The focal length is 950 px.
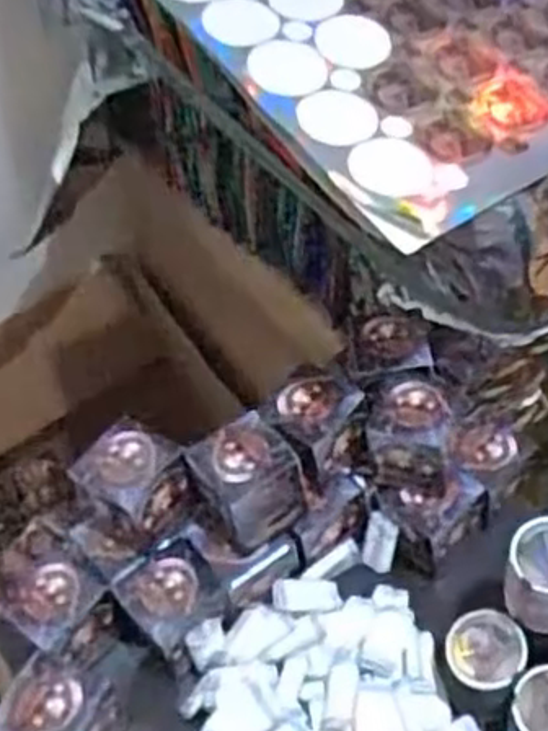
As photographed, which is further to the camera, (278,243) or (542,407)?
(278,243)

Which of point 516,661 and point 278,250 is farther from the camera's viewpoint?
point 278,250

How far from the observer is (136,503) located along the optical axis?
2.234ft

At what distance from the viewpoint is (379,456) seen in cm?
70.2

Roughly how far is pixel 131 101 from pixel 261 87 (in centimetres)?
43.6

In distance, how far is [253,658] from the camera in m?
0.704

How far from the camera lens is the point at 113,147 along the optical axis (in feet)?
3.538

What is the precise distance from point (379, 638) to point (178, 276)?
834 mm

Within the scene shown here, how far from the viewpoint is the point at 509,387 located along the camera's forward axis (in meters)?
0.790

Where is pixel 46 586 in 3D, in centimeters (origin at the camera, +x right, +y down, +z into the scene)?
(-16.0, 15.9, 71.6)

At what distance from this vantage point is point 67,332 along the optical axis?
1.508 m

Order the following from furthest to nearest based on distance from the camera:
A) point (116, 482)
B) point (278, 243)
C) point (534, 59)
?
point (278, 243)
point (116, 482)
point (534, 59)

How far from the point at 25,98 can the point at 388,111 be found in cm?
67.1

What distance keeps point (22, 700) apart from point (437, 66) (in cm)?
50.1

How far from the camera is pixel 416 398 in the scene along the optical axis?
689mm

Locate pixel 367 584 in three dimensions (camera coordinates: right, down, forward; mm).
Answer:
(75, 173, 748)

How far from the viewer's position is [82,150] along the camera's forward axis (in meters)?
1.069

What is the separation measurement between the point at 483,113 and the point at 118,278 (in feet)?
3.055

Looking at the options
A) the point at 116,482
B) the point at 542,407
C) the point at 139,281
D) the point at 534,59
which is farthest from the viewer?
the point at 139,281

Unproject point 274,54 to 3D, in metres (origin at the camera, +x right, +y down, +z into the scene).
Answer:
(0.002, -0.199, 0.609)

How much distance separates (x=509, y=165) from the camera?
1.813 ft

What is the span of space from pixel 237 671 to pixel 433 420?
0.743 ft

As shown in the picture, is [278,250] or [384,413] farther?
[278,250]
